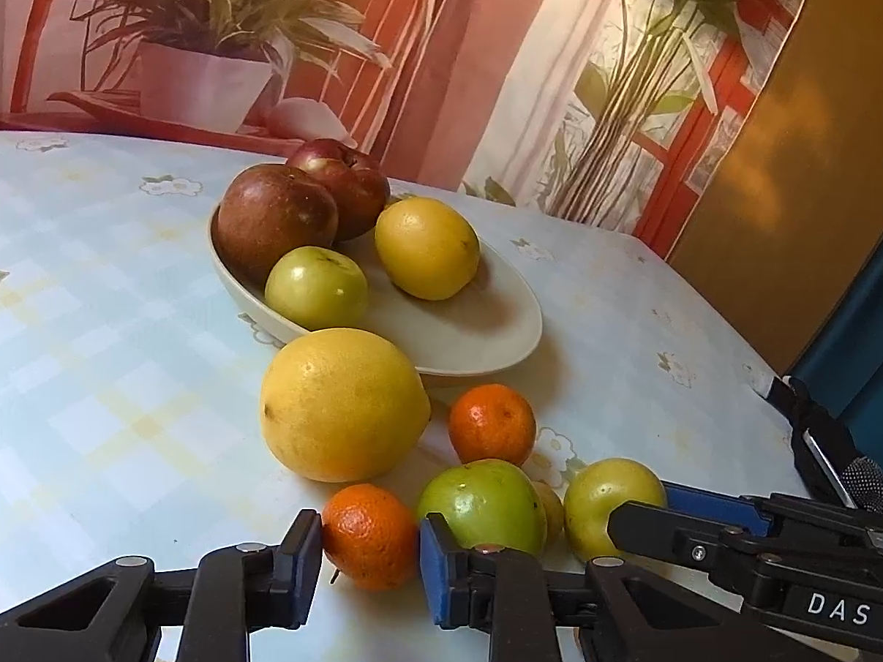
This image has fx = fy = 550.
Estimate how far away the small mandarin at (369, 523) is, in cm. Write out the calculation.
Physical size ≈ 2.9 cm
Opposite edges: (368, 483), (372, 591)
Apparent size = √((372 − 368)² + (591 − 483)²) = 108 px
Distance = focal length × physical size ÷ apparent size = 550 × 2.9 ÷ 108 = 14.8 cm
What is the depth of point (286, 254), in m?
0.229
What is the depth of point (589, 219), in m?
0.655
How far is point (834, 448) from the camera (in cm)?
32.3
